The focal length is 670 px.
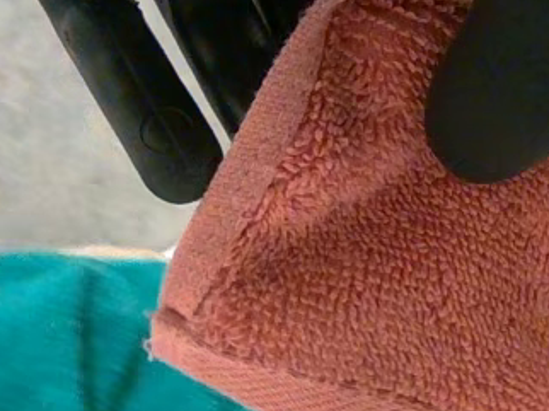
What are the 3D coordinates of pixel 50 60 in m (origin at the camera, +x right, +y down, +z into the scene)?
(-0.210, -0.138, 0.659)

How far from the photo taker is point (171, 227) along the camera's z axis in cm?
72.6

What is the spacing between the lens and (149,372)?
34.9cm

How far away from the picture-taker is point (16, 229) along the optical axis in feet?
2.230

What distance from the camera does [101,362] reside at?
33.7cm

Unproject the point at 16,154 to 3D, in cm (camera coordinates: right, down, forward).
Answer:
(-24.2, -4.9, 66.6)

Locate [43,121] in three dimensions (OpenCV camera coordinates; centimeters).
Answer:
(-21.8, -8.0, 66.8)

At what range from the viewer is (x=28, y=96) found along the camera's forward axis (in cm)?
66.0

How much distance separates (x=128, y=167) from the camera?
0.702 metres

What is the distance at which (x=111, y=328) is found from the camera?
0.352 metres

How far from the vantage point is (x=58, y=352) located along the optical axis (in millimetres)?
310

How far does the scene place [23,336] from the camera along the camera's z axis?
1.014 ft
